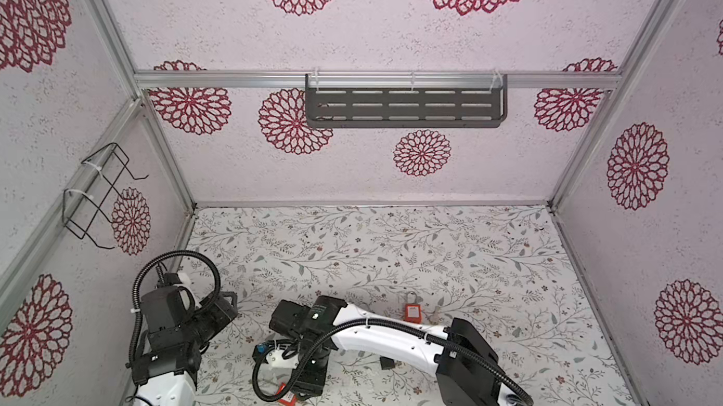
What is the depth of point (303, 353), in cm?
72.7
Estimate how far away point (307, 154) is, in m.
1.136
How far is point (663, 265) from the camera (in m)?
0.859
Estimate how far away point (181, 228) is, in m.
1.236
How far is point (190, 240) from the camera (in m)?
1.156
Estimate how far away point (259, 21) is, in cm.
85.1
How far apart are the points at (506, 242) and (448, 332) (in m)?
0.682
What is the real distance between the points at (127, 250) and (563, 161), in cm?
123.6
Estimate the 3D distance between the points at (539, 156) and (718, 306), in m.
0.581
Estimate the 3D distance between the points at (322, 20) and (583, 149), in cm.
79.3
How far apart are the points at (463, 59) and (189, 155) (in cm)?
79.0
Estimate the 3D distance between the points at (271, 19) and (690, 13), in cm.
87.0
